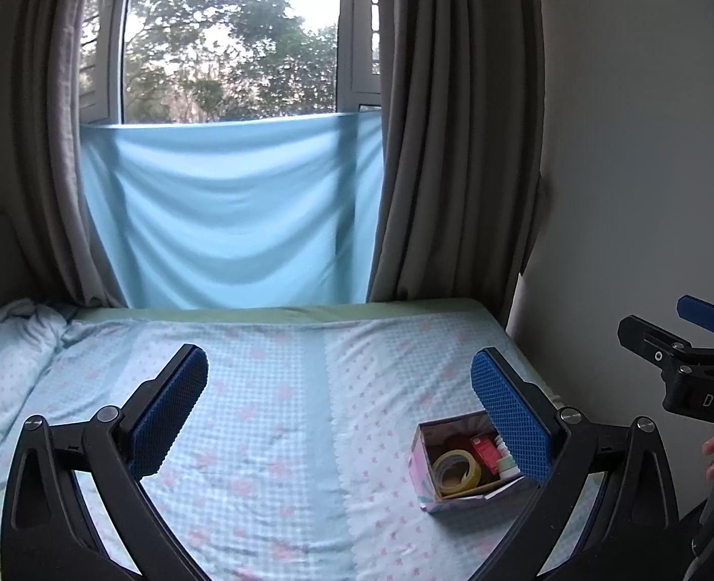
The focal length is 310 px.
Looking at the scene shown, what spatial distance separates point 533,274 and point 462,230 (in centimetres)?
33.6

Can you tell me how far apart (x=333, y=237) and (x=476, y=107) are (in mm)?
731

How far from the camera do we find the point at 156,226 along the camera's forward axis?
104.8cm

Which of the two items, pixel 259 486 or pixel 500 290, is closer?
pixel 259 486

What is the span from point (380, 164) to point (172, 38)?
108.0cm

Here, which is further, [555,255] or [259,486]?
[555,255]

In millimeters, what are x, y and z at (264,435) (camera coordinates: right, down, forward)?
(-212, 345, 660)

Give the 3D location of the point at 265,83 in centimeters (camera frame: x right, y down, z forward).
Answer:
(-35.0, -80.2, 99.4)

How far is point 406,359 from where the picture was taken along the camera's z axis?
0.93 meters

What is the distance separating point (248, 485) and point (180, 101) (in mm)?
1357

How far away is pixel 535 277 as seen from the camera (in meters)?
1.04

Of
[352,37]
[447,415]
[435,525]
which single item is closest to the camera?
[435,525]

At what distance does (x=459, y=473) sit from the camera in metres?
0.57

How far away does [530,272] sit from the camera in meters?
1.07

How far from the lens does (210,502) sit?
1.573ft

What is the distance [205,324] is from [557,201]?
1.28 metres

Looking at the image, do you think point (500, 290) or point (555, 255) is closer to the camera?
point (555, 255)

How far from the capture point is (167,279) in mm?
1158

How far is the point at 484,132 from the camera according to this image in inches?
33.37

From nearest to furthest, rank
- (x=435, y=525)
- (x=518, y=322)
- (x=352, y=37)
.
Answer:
(x=435, y=525) < (x=352, y=37) < (x=518, y=322)

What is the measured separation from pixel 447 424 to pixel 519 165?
0.82 m

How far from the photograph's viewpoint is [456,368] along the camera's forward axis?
0.90 m

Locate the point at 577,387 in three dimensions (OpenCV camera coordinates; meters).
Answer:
(0.719, 0.331, 0.800)
